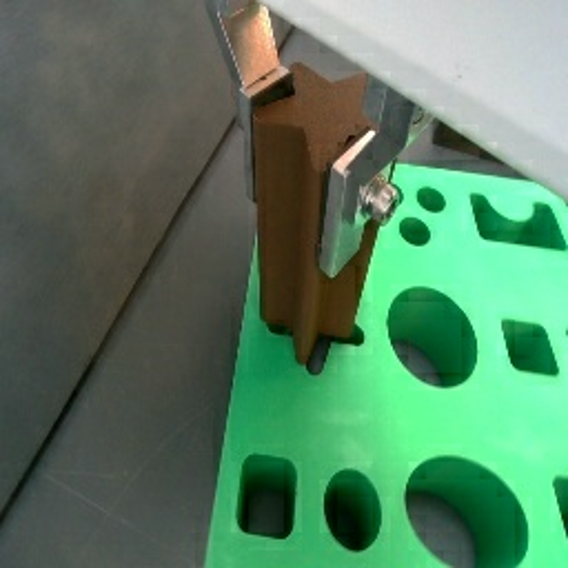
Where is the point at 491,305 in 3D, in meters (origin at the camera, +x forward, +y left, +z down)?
(0.221, -0.137, 0.009)

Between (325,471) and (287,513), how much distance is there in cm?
4.3

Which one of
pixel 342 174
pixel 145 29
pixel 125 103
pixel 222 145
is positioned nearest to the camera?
pixel 342 174

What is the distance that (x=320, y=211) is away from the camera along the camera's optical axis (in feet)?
0.446

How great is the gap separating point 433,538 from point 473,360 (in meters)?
0.082

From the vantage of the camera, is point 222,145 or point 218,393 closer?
point 218,393

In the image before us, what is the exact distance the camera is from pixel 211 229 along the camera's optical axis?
0.314 metres

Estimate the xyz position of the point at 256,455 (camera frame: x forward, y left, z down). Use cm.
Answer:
(17.5, 1.1, 6.4)

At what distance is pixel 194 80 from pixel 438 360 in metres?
0.298

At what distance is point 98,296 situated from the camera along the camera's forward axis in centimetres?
25.7

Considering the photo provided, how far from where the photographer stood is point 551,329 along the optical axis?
0.213 meters

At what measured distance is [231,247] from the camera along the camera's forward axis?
1.002ft

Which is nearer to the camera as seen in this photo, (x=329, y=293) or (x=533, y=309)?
(x=329, y=293)

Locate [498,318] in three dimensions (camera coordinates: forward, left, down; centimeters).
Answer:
(21.6, -13.9, 1.5)

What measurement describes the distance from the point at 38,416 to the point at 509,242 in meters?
0.346

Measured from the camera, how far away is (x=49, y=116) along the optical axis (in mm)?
245

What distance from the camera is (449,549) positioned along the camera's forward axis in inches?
7.79

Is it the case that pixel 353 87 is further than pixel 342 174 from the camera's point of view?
Yes

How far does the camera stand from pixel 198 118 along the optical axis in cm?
35.0

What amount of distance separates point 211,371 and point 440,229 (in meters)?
0.182

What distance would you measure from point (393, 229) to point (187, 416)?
17.4 cm

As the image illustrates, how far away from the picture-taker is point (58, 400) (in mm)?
228

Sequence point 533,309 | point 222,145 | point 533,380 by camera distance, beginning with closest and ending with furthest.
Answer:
point 533,380
point 533,309
point 222,145
